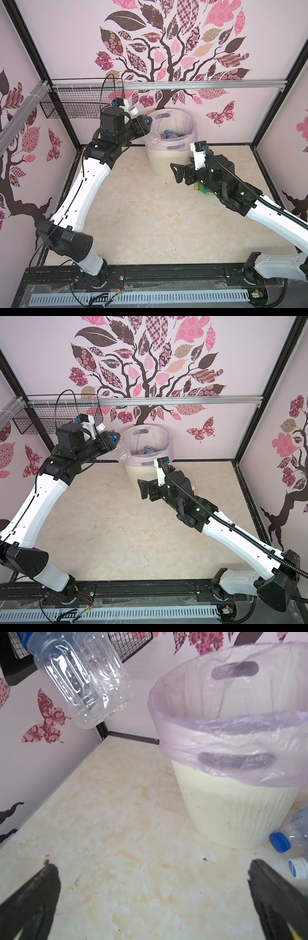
Q: how far is the hand from the pink bag located at (260, 736) at the finger tips
[cm] Reply in plain English.
A: Right now, the pink bag located at (260, 736) is 16.3 cm from the gripper tips.
